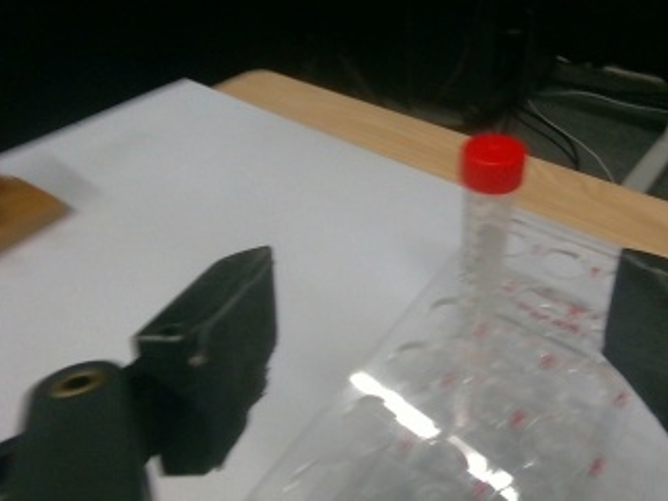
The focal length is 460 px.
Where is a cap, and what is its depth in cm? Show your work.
Pixel: (493, 153)
Edge pixels: (462, 163), (522, 163)
Size in the image = 522 - 462 = 60 px
Physical size ≈ 1.8 cm
Distance = focal length × physical size / size in the image = 460 × 1.8 / 60 = 13.8 cm
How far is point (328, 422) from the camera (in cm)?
14.0
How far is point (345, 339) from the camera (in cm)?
24.6
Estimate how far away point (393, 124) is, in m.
0.46
